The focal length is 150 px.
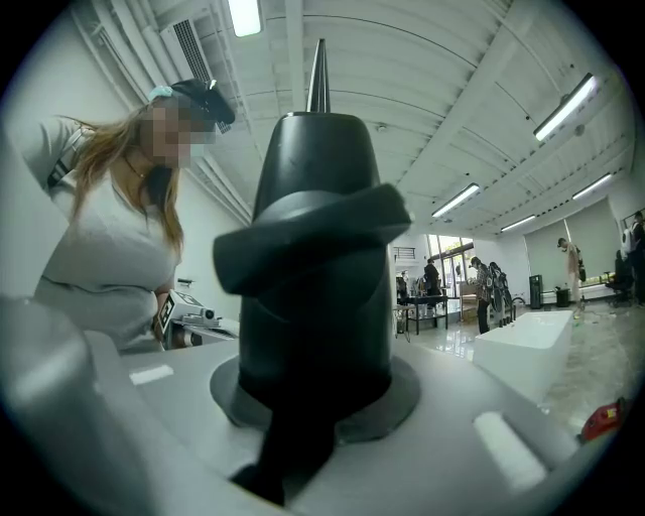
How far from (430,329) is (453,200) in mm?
2823

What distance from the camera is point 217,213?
2.340 meters

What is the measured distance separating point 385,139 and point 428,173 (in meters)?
1.025

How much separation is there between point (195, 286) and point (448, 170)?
13.843ft

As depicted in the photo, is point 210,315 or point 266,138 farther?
point 266,138

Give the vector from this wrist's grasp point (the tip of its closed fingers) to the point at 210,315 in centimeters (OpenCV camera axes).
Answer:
(-21.5, 7.2, 14.7)

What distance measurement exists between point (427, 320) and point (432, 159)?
11.403 ft

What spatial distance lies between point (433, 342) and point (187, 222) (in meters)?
4.372

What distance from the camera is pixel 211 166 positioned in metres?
1.545

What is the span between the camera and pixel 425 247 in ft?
12.559

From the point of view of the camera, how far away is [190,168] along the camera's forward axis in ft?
4.965

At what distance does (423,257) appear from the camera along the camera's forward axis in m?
3.712

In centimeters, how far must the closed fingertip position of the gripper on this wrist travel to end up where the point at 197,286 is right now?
258.7

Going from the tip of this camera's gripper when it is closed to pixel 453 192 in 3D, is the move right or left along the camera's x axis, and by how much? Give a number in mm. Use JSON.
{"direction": "right", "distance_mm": 2522}

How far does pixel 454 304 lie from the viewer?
3.417 meters

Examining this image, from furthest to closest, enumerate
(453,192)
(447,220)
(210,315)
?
1. (447,220)
2. (453,192)
3. (210,315)

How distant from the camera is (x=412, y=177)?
2.080m

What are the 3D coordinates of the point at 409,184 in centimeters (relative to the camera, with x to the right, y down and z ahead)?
(150.2, -116.2, 225.4)

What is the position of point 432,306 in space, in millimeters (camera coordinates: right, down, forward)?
(2757, 1326, 3164)

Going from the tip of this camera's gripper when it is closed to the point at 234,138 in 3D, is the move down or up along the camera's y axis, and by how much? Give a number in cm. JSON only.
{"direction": "up", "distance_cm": 145.4}

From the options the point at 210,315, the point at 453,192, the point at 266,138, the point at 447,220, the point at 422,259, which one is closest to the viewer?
the point at 210,315

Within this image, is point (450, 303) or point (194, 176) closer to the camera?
point (194, 176)

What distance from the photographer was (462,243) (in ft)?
11.592

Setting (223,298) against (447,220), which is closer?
(223,298)

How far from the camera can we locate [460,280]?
3.436m

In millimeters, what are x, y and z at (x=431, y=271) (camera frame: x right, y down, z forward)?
(2871, 476, 3441)

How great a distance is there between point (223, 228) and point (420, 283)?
15.243ft
